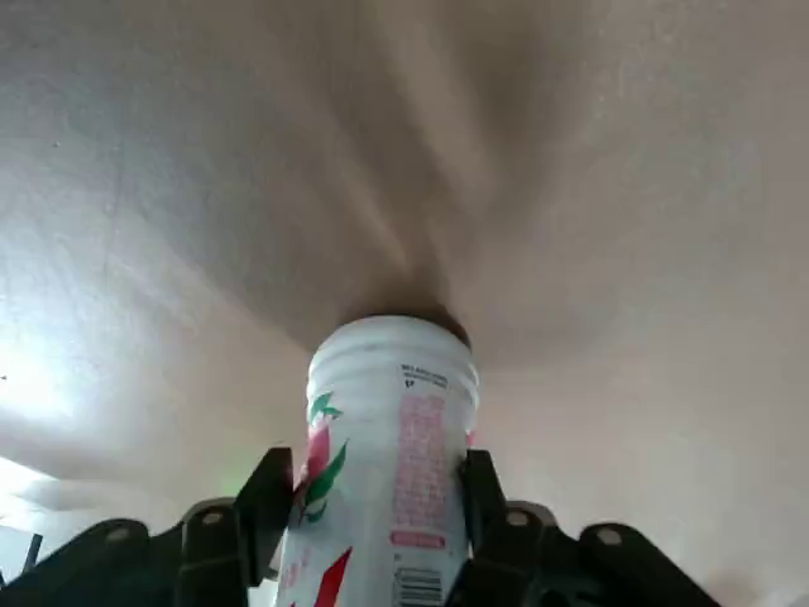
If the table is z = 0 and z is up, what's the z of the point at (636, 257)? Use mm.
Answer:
Its height is 0 mm.
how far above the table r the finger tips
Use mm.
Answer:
The tips are 52 mm up.
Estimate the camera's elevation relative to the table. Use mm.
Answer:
It's 105 mm up.
